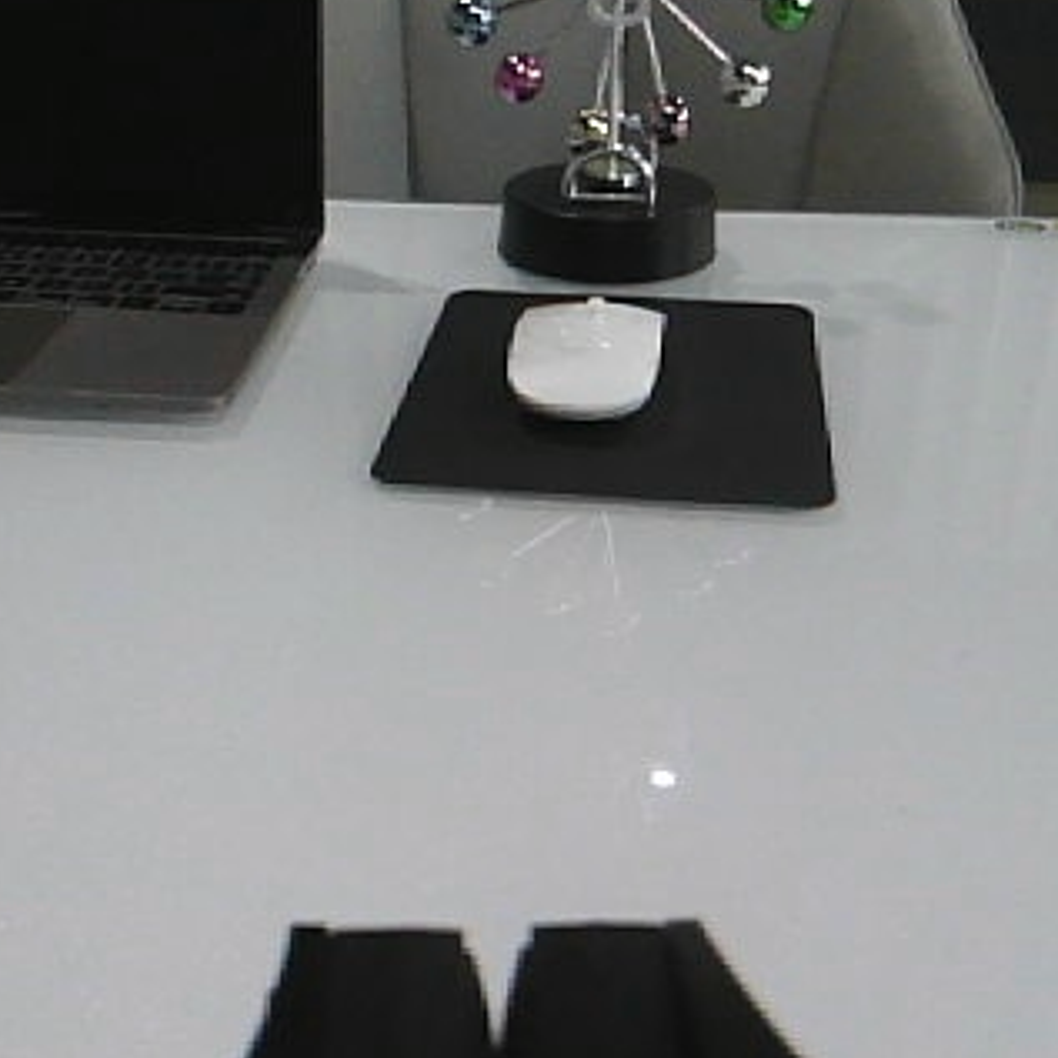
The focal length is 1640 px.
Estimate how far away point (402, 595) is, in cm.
51.1
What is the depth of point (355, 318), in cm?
72.6
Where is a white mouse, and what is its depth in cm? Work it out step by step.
Position in the image: (582, 352)
Opposite edges: (512, 348), (654, 368)
Size in pixels = sqrt((654 - 512)**2 + (368 - 348)**2) = 143 px
Actual size ~ 5.6 cm
Depth = focal length * actual size / size in pixels = 1640 * 5.6 / 143 = 64.2 cm
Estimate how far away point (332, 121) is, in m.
0.98
